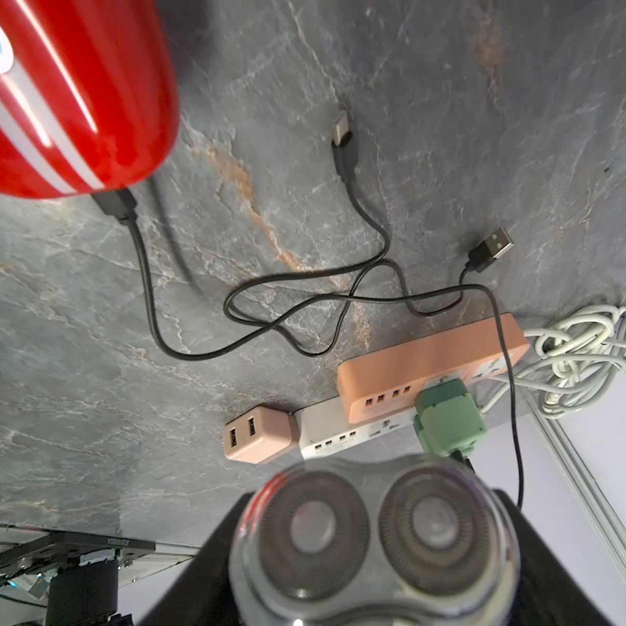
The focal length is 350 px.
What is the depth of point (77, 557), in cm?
38.1
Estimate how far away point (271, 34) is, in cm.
10.0
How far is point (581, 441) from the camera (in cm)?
73.4
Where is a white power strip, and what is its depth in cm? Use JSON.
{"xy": [327, 433], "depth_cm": 30.1}
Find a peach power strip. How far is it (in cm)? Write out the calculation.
Pixel: (383, 379)
Edge pixels: (340, 396), (499, 342)
Span in pixels = sqrt((499 - 340)^2 + (396 - 342)^2) = 168 px
True span ≈ 13.4 cm
Depth = focal length * true span / span in pixels = 350 * 13.4 / 168 = 27.9 cm
